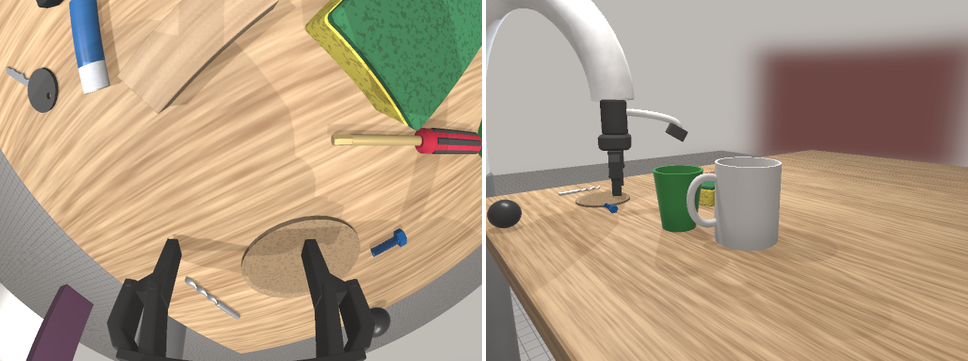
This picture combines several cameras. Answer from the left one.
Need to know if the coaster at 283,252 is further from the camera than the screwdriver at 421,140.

yes

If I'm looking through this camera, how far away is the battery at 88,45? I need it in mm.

That's 73 mm.

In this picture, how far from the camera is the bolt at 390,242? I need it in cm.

Around 14.4 cm.

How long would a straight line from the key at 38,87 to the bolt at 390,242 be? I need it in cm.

They're about 26.3 cm apart.

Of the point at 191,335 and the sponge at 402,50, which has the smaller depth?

The sponge at 402,50.

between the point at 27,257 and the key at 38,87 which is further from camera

That's the point at 27,257.

